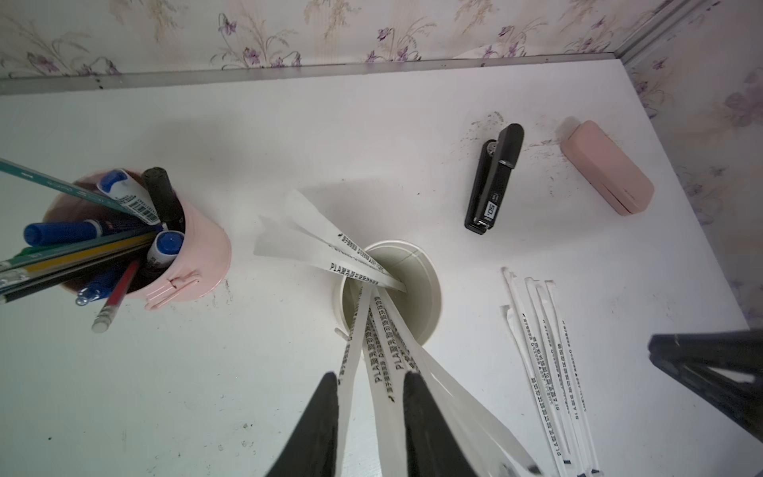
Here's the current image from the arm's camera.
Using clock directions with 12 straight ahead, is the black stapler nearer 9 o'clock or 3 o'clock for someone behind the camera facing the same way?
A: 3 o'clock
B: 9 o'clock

A

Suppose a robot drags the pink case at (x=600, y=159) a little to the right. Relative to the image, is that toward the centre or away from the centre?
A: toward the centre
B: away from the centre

B

